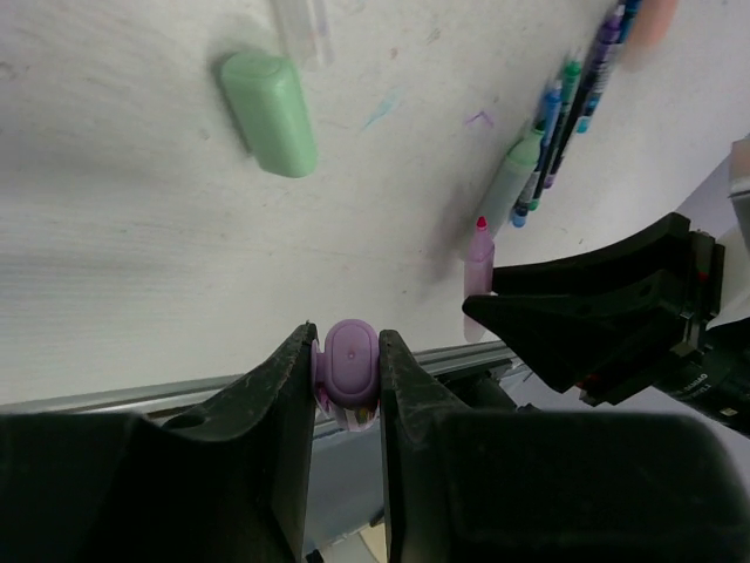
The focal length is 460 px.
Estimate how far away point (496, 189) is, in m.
0.287
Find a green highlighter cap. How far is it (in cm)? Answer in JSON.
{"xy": [261, 87], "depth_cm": 13.4}
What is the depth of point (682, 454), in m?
0.032
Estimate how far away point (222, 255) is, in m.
0.197
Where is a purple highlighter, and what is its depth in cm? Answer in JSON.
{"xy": [345, 370], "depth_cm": 11.5}
